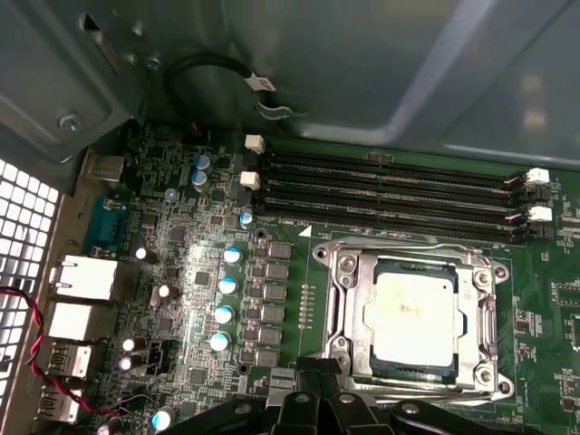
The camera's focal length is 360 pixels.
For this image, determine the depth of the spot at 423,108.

approx. 0.165 meters

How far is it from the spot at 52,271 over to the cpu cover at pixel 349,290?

approx. 0.132 meters

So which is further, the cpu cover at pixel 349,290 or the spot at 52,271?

the cpu cover at pixel 349,290

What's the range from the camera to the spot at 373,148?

approx. 0.201 meters

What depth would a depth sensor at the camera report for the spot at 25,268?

approx. 0.135 meters

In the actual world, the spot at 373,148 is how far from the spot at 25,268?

approx. 0.172 meters

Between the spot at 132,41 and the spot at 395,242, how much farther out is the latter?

approx. 0.053 meters

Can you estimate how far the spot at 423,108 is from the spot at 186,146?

approx. 0.124 meters

